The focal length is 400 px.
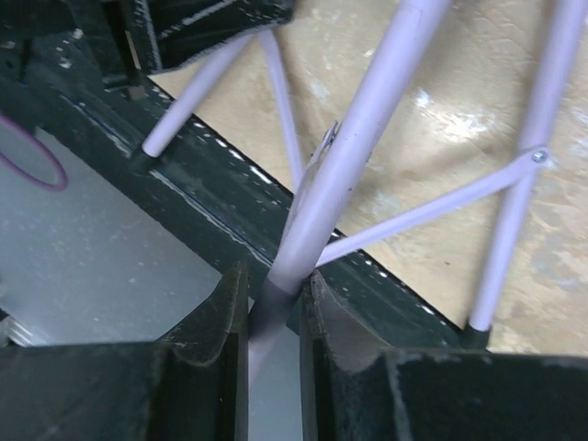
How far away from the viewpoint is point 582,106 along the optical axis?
0.200 m

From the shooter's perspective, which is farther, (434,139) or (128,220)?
(128,220)

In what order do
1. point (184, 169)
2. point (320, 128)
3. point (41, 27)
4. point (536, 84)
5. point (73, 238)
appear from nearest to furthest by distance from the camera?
point (41, 27)
point (536, 84)
point (320, 128)
point (184, 169)
point (73, 238)

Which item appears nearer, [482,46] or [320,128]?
[482,46]

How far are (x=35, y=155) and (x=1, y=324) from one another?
38.7 cm

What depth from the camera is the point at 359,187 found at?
0.882 feet

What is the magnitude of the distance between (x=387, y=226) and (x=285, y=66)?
0.379ft

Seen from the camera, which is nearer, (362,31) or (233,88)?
(362,31)

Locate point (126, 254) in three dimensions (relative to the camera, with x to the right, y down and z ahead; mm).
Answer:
(-169, 34, 395)

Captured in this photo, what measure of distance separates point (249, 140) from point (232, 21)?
0.302 ft

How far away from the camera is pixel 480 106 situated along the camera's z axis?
216 millimetres

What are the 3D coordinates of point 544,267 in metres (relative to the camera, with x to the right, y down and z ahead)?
(0.156, 0.030, 0.252)

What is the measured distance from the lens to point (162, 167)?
1.041ft

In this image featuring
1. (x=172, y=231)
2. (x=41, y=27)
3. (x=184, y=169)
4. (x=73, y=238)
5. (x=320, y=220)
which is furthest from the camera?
(x=73, y=238)

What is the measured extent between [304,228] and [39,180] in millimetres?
363

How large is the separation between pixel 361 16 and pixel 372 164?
3.37 inches

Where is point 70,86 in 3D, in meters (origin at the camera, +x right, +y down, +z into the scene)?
(-0.178, -0.106, 0.309)

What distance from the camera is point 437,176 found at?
0.804ft

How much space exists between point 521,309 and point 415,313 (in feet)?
0.230

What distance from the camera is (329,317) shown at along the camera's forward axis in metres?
0.095

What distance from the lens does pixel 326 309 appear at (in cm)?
10.1

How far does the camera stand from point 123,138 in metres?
0.316

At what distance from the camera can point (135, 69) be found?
0.586ft
